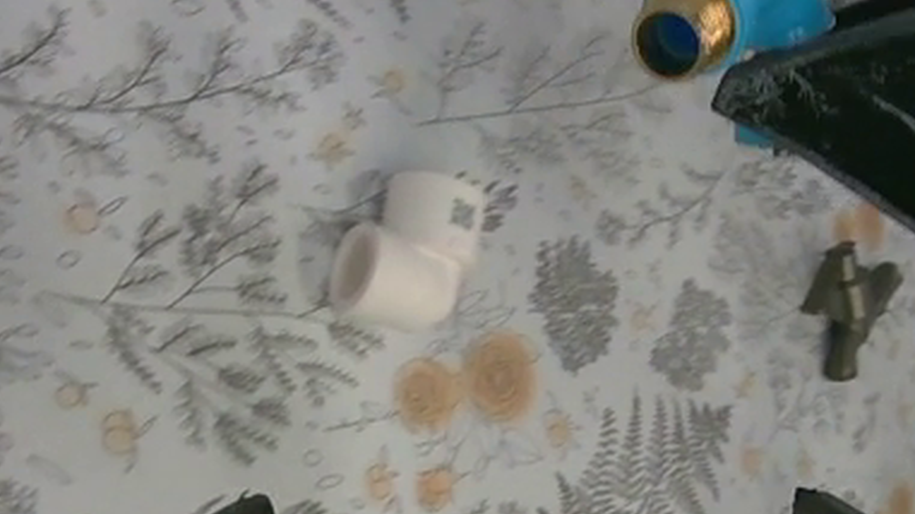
- the white elbow fitting or the blue faucet farther away: The white elbow fitting.
- the white elbow fitting est. width: 46 mm.
